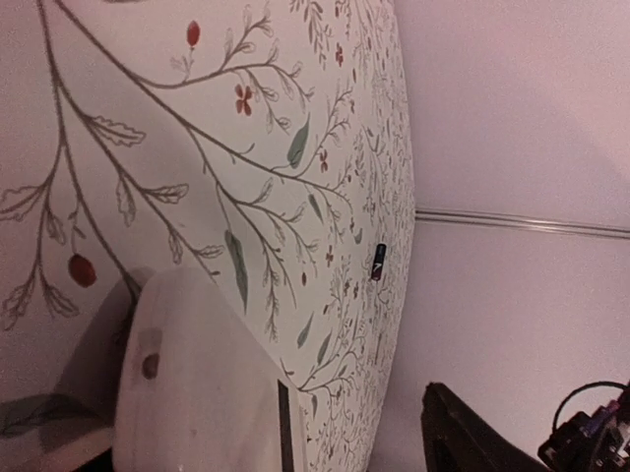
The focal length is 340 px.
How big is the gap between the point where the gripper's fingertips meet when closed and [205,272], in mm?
52

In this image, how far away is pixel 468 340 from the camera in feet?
2.542

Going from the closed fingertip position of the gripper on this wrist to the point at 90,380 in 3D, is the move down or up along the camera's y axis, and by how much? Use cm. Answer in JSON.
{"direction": "up", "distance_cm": 1.7}

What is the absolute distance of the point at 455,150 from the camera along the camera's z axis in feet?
2.318

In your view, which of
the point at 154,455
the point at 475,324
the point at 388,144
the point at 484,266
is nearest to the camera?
the point at 154,455

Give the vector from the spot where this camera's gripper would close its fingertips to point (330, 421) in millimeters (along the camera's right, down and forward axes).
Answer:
(15, 115, 170)

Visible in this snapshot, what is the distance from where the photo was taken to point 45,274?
0.052 meters

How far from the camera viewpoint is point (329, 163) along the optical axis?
202 mm

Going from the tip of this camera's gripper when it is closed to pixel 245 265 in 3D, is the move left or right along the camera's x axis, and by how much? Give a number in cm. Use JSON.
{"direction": "left", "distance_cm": 2.6}

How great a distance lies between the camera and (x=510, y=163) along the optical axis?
68.7 centimetres

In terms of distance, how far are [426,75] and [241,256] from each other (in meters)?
0.571

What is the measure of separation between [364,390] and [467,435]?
39.1cm

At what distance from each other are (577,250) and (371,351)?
0.793m

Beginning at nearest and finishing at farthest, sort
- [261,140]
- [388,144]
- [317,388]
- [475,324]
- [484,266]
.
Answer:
[261,140] < [317,388] < [388,144] < [475,324] < [484,266]

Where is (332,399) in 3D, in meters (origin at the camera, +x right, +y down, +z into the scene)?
(0.017, 0.144, 0.264)

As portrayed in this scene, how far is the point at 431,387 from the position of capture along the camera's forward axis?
0.290 feet

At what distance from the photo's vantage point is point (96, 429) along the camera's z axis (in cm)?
6.1

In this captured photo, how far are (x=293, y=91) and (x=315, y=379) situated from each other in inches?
7.08

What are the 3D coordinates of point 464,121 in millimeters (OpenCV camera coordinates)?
(313, -228, 621)

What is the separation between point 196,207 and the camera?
96 millimetres

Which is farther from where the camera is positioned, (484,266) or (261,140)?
(484,266)

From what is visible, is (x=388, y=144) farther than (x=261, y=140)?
Yes

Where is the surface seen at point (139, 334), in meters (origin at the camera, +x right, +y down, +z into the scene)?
(-0.042, 0.025, 0.071)

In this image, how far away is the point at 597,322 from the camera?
0.672 metres

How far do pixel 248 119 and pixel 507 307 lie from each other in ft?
2.932

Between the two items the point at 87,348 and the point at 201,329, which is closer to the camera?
the point at 87,348

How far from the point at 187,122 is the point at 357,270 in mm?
231
